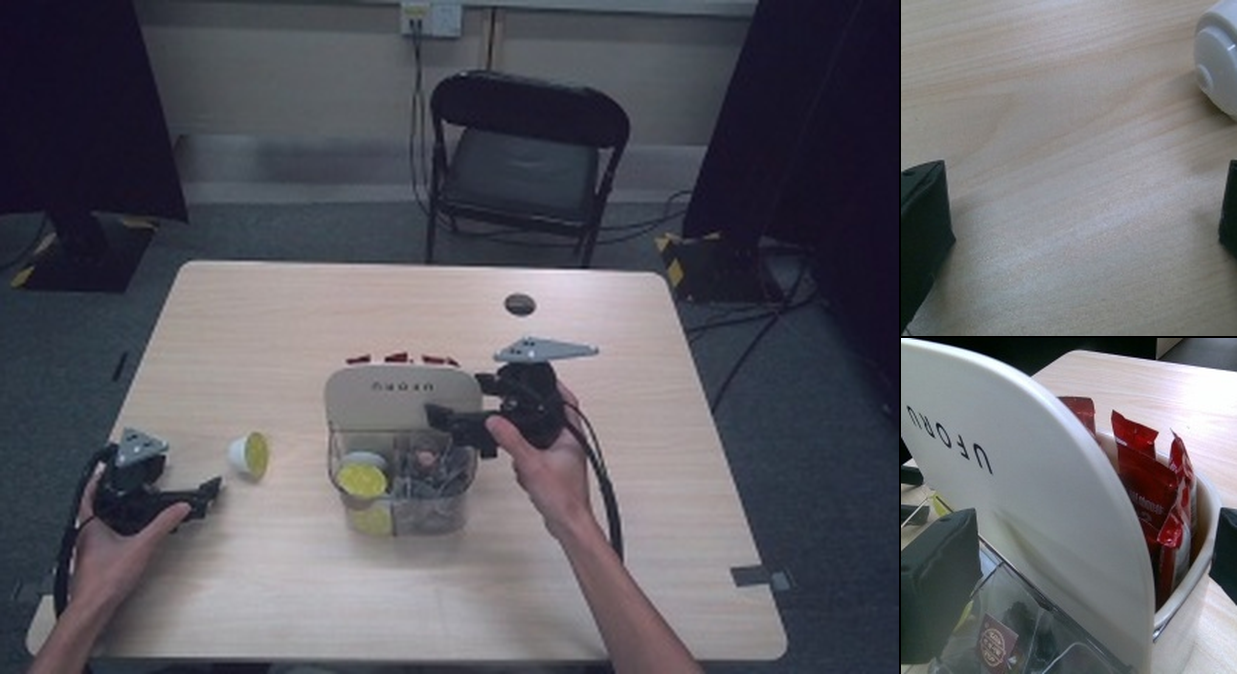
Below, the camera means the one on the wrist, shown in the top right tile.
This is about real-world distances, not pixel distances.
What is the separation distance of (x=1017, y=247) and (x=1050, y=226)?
12mm

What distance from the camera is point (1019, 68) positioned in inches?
5.54

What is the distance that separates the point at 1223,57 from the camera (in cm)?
10.5

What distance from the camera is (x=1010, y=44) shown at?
0.146 metres

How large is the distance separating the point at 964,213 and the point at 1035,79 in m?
0.060

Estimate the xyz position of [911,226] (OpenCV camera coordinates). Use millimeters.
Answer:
(-34, 13, 73)

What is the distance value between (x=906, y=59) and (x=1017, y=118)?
0.055 m

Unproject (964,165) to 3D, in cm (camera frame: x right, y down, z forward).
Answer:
(-3.7, -0.1, 12.3)

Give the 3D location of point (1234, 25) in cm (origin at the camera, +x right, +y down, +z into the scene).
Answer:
(4.7, -4.0, 10.0)

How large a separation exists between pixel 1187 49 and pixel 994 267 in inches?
4.62

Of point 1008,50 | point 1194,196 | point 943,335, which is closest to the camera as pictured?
point 943,335

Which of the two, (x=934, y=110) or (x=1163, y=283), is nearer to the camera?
(x=1163, y=283)

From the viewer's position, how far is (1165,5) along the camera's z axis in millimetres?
160

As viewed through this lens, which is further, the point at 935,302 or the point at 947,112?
the point at 947,112

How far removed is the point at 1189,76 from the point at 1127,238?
0.237 feet

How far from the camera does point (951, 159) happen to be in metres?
0.124

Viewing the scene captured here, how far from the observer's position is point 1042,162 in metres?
0.125

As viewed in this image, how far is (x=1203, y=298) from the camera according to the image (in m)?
0.109

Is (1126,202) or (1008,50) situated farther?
(1008,50)

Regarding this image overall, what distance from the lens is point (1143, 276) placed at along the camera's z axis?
0.111 m

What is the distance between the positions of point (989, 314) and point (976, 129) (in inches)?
2.50

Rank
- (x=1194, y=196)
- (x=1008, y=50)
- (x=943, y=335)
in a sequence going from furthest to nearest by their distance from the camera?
(x=1008, y=50) → (x=1194, y=196) → (x=943, y=335)

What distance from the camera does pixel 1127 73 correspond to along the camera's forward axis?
0.143m
